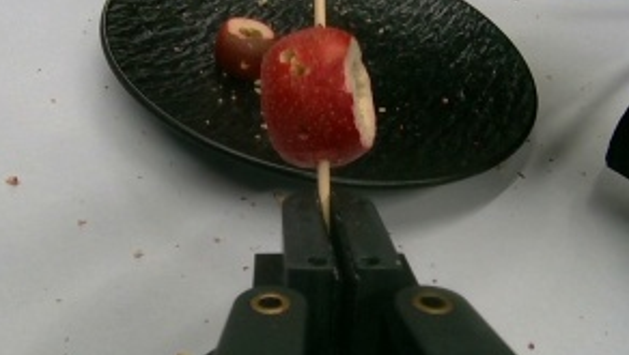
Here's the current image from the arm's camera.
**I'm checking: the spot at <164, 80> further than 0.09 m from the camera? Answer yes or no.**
yes

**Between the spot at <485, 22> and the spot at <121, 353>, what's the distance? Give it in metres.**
0.253 m

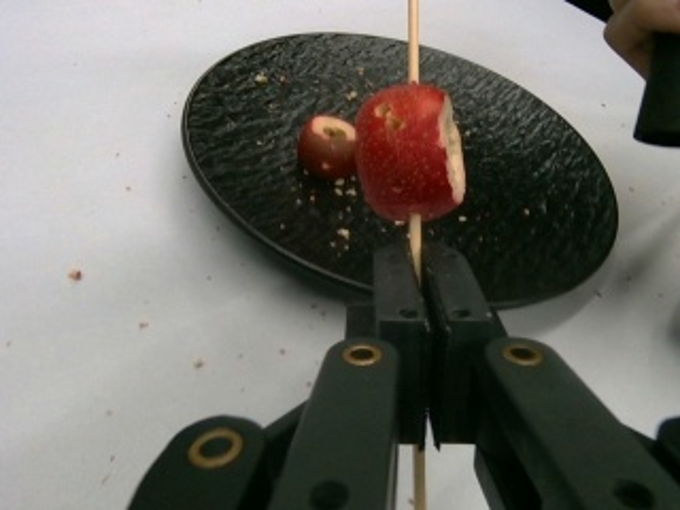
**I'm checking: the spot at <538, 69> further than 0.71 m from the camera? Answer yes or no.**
no

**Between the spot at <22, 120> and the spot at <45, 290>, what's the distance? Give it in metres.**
0.103 m

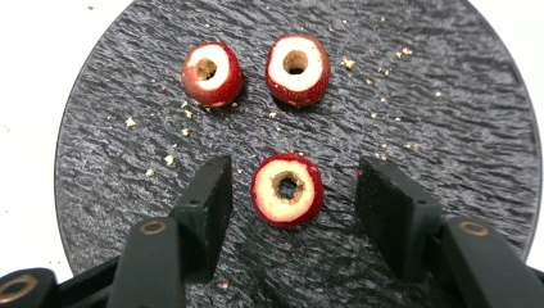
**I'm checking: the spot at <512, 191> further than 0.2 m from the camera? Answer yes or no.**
no

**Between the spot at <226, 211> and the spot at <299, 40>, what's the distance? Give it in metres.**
0.078 m

